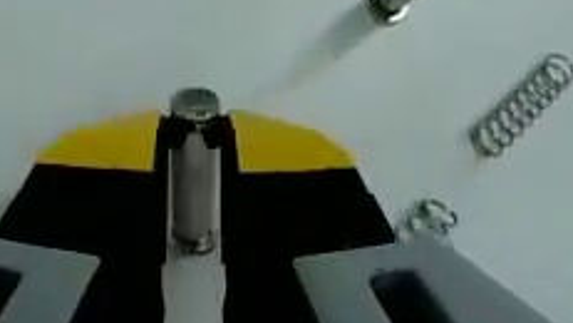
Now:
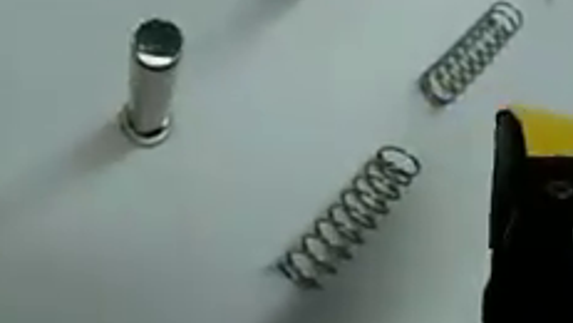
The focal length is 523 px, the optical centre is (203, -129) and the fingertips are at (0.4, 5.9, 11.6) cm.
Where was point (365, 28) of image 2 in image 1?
[426, 70]
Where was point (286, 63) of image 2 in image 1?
[348, 105]
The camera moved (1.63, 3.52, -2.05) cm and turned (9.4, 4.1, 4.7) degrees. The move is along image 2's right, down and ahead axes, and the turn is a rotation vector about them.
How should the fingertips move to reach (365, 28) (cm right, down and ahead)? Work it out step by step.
Same point in image 1: (426, 70)
Lens distortion: too large to triangulate
Depth: about 18.0 cm
Right of the camera: about 6.0 cm
Down from the camera: about 5.8 cm
Offset = (right, down, depth) - fingertips = (6.0, 5.8, 18.0) - (0.4, 5.9, 11.6) = (5.6, -0.1, 6.4) cm
Between the fingers? no
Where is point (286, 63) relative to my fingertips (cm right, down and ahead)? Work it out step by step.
Same point in image 1: (348, 105)
Lens distortion: too large to triangulate
Depth: about 16.8 cm
Right of the camera: about 2.8 cm
Down from the camera: about 6.5 cm
Offset = (right, down, depth) - fingertips = (2.8, 6.5, 16.8) - (0.4, 5.9, 11.6) = (2.4, 0.6, 5.2) cm
Between the fingers? no
